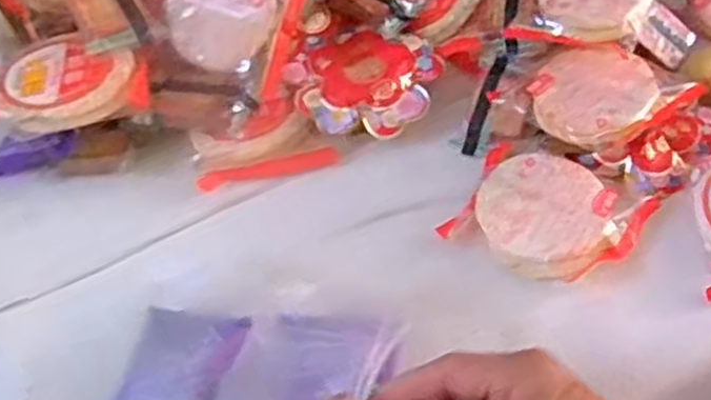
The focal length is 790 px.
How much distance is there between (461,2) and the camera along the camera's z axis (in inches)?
21.41

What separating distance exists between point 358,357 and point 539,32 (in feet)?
0.79

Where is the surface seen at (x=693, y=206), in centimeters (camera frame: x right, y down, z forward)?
(20.1, 0.4, 43.9)

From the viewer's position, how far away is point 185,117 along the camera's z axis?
0.54 metres

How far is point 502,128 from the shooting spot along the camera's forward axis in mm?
504

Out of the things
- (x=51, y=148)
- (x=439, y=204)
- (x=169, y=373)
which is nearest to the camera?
(x=169, y=373)

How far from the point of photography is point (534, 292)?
1.446ft

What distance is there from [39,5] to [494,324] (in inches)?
13.77

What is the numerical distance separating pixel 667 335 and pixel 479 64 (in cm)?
22.2

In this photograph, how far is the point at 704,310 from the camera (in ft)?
1.37

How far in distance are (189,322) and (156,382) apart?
3.5cm

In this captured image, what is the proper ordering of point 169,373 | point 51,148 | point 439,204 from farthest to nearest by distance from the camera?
point 51,148 > point 439,204 > point 169,373

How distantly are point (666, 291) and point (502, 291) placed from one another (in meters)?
0.10

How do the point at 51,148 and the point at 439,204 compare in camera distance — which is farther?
the point at 51,148

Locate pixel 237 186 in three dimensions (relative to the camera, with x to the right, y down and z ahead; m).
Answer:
(-0.068, -0.008, 0.523)

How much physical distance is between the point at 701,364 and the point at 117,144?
386 mm

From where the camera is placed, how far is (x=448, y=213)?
47.6 cm

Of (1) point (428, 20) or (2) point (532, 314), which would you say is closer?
(2) point (532, 314)

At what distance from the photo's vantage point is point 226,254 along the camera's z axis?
0.49 meters

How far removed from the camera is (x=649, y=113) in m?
0.45

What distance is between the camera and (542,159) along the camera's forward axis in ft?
1.57

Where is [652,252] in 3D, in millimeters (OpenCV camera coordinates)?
(174, 31, 436)
